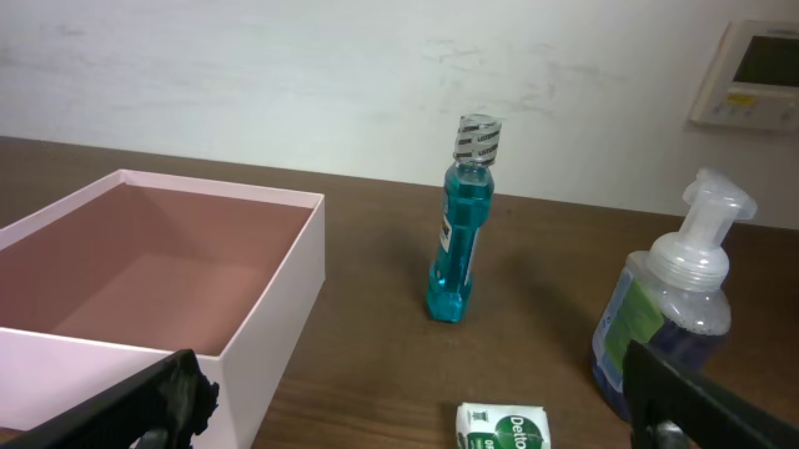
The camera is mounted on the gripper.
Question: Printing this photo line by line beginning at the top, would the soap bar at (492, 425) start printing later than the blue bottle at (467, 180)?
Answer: yes

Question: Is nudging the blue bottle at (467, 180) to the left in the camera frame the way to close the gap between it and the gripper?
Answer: yes

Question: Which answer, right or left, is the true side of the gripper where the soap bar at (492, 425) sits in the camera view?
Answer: right

